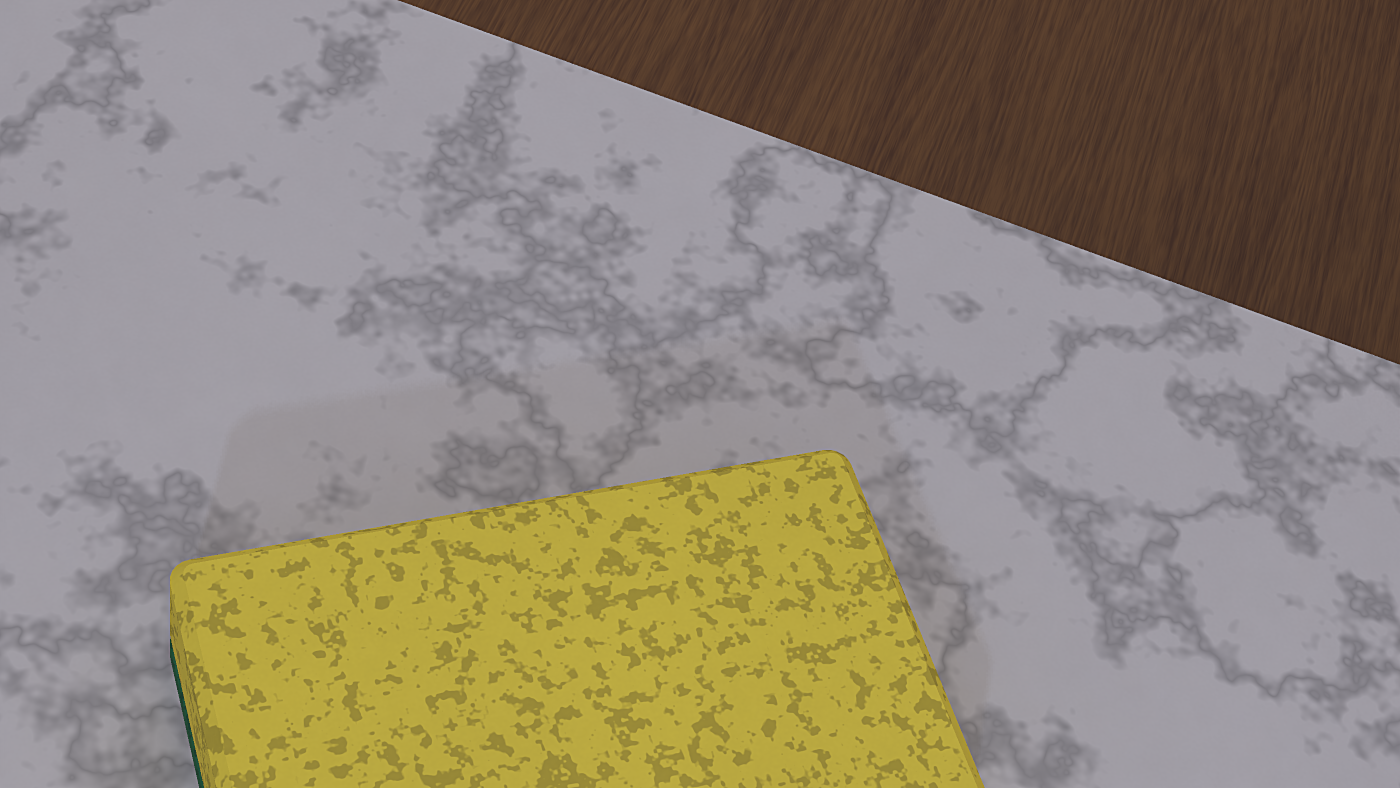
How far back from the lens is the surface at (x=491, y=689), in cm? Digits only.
36.4
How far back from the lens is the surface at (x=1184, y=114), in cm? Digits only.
157.9
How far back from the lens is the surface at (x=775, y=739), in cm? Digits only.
36.7
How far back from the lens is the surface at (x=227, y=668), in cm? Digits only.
35.8
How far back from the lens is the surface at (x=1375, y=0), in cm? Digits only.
167.7
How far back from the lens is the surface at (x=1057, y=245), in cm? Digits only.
47.1
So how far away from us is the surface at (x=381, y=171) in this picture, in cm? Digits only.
45.3
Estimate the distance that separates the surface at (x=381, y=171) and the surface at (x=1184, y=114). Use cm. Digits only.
119.4
